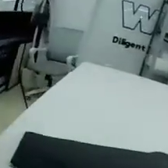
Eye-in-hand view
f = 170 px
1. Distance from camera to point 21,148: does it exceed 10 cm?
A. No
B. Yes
B.
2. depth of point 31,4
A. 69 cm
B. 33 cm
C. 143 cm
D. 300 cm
D.
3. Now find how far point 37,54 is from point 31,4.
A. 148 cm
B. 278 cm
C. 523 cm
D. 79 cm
A.
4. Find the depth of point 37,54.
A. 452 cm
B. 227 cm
B.
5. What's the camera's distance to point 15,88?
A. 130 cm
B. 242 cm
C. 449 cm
B.
